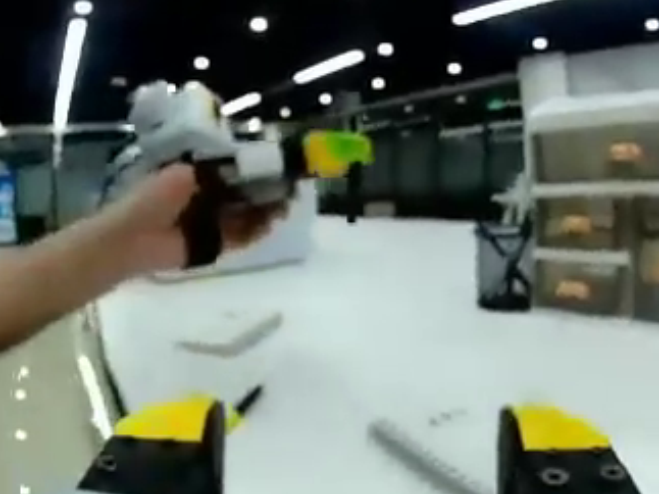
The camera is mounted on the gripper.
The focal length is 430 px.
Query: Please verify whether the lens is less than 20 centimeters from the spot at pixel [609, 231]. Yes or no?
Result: No
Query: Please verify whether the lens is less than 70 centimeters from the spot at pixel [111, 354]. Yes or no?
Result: Yes
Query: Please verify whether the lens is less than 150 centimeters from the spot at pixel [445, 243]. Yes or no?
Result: Yes
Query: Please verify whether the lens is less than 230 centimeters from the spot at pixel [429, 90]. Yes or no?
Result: No
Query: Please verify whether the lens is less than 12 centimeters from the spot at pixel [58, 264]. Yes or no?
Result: No
